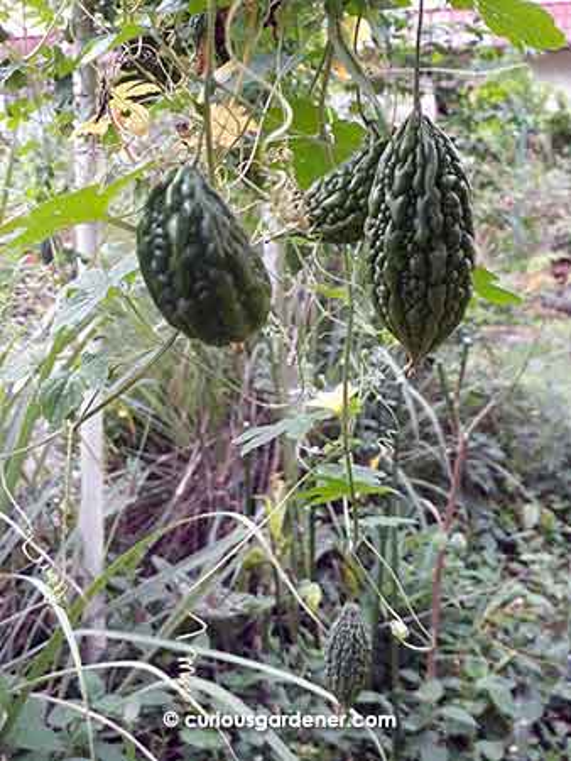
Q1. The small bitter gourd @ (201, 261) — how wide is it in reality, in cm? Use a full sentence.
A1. The true width of the small bitter gourd @ (201, 261) is 5.2 centimetres.

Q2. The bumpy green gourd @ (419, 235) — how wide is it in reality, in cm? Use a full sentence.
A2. The true width of the bumpy green gourd @ (419, 235) is 5.1 centimetres.

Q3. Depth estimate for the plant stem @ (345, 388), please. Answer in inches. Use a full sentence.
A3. The distance between the lens and the plant stem @ (345, 388) is 35.6 inches.

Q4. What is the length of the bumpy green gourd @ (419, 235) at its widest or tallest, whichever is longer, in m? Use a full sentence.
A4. In real life, the bumpy green gourd @ (419, 235) is about 0.122 metres long.

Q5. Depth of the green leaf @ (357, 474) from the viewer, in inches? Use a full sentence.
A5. Looking through the camera, the green leaf @ (357, 474) is about 43.7 inches away.

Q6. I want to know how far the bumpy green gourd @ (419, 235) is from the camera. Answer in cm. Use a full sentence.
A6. In camera coordinates, the bumpy green gourd @ (419, 235) has a depth of 71.9 centimetres.

